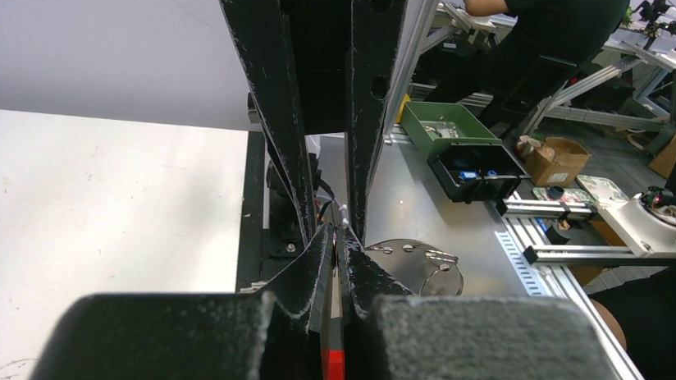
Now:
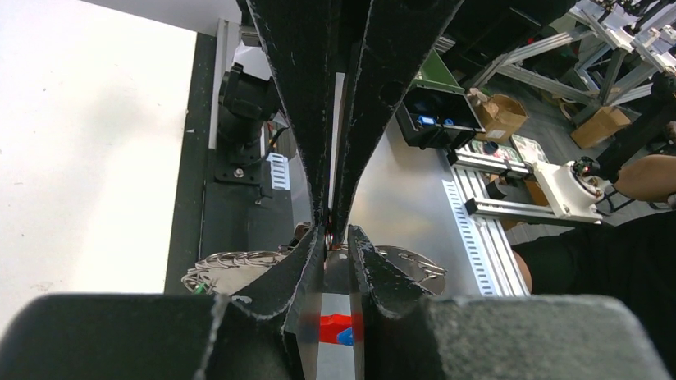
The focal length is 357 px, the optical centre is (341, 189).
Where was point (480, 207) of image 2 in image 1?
[540, 254]
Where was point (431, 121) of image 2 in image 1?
[474, 175]
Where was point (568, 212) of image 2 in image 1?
[649, 250]
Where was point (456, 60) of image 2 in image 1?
[497, 112]
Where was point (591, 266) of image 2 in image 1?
out of view
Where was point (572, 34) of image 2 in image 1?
[618, 66]
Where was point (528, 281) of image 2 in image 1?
[619, 332]
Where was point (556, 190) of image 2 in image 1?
[629, 227]
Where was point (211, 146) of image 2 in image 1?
[265, 227]
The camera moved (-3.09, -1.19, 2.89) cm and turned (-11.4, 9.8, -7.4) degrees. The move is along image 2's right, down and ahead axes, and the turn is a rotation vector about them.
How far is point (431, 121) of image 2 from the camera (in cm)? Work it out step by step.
Same point in image 1: (474, 175)
Lens distortion: small
Without the rotation = (474, 175) rotated by (11.4, -9.8, 7.4) degrees = (415, 118)
Parallax in x = 415 − 431 = -16 px
Pixels from centre = 415 − 341 = 74 px
Depth = (focal length × move right − pixels from centre × move ahead) / parallax = (357 × (-3.09) − 74 × 2.89) / (-16) = (-1103.13 − 213.86) / (-16) = -1316.99 / (-16) = 82.3 cm
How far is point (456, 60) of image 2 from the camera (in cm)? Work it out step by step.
Same point in image 1: (497, 112)
Lens distortion: small
Without the rotation = (497, 112) rotated by (11.4, -9.8, 7.4) degrees = (448, 58)
Parallax in x = 448 − 456 = -8 px, too small to triangulate
Depth by eye ≈ 187.5 cm
